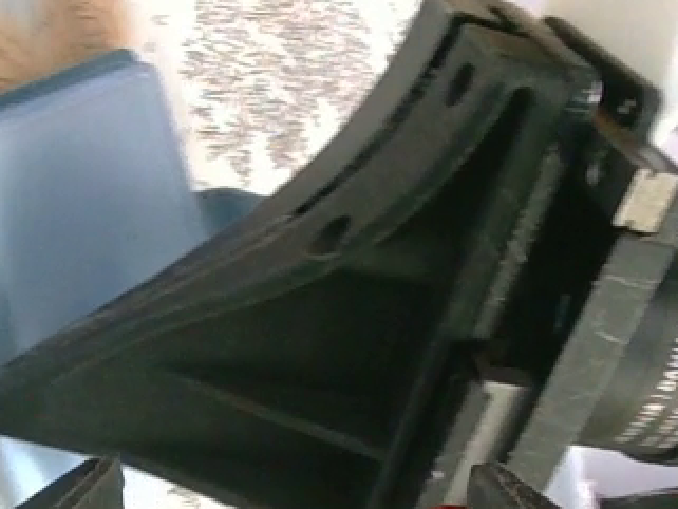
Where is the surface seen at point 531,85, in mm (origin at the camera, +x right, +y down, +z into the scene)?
(29, -25, 141)

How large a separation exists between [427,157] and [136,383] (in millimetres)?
70

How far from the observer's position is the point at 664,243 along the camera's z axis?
141 millimetres

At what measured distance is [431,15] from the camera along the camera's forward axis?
17.0 cm

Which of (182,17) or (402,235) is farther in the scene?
(182,17)

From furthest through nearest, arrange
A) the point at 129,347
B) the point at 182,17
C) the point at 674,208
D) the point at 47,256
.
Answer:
1. the point at 182,17
2. the point at 47,256
3. the point at 129,347
4. the point at 674,208

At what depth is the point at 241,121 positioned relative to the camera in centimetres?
28.9

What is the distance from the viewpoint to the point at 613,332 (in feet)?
0.487

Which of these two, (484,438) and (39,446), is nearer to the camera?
(484,438)

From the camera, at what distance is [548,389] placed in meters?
0.152

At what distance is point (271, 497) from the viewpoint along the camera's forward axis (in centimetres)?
17.8

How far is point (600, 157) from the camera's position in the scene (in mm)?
142

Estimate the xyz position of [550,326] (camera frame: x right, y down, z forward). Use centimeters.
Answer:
(3.6, 1.3, 15.6)

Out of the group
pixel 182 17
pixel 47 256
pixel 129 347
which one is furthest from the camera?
pixel 182 17

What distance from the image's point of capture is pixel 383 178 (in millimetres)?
157

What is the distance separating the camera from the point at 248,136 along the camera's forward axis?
0.956 feet

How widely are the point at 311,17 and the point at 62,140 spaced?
16.3 centimetres

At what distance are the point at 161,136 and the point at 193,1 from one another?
0.063 m

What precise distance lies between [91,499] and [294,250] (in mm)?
56

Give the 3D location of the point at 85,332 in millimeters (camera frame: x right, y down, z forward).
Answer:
(-48, 15, 170)

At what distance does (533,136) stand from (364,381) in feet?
0.189

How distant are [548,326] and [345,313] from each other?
0.036 meters

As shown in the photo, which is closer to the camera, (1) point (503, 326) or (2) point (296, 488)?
(1) point (503, 326)
